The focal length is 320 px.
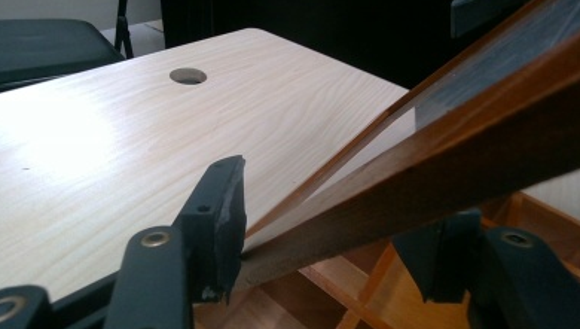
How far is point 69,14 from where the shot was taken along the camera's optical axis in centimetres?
145.7

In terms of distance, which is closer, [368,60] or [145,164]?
[145,164]

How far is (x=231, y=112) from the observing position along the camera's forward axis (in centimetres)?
39.0

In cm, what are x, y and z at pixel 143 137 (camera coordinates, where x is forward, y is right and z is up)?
(32.6, -15.0, 2.7)

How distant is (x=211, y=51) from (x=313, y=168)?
0.984 feet

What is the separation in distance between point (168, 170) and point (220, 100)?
14.2 cm

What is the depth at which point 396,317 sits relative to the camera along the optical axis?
0.226m

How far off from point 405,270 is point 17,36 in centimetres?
118.0

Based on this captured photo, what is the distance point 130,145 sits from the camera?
1.031 ft

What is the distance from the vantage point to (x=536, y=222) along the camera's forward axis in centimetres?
27.2

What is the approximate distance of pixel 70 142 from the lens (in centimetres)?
30.1

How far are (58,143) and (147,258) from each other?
30.8cm

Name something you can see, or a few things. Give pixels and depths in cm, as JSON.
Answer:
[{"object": "table", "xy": [63, 139], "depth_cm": 30.3}]

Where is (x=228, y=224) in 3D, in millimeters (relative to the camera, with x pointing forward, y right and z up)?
(83, -16, -15)

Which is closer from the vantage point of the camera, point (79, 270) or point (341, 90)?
point (79, 270)

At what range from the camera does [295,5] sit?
111.8 cm

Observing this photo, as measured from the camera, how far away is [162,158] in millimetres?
308

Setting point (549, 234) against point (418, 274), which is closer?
point (418, 274)
